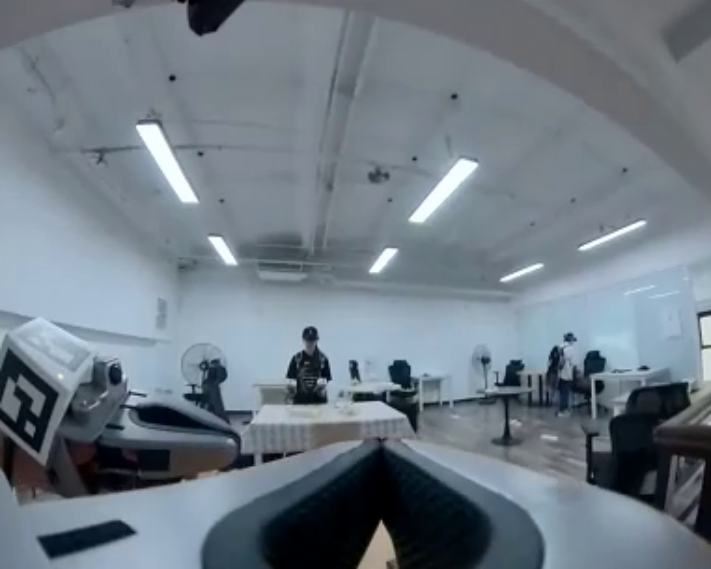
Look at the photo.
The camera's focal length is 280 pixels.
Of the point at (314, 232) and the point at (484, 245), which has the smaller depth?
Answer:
the point at (314, 232)
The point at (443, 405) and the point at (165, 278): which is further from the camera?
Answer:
the point at (443, 405)
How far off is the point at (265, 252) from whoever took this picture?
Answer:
about 5.99 m
